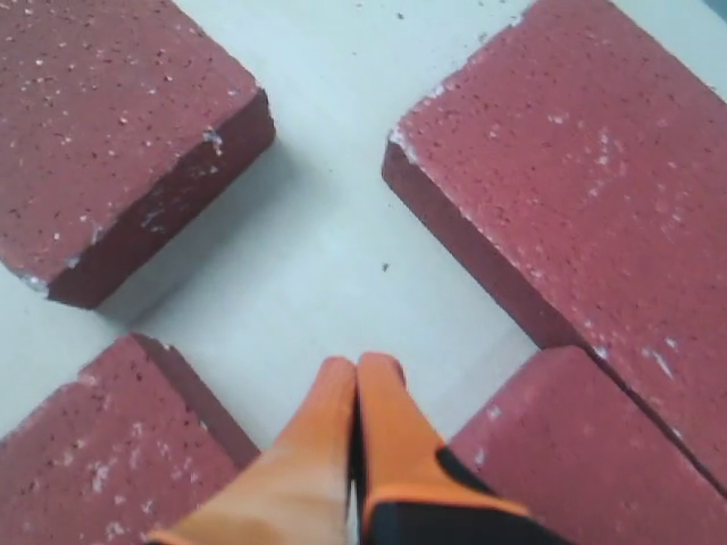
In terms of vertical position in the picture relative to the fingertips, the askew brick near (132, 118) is further up.
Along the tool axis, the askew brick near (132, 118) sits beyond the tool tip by 11.8 cm.
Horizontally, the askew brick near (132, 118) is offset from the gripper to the left.
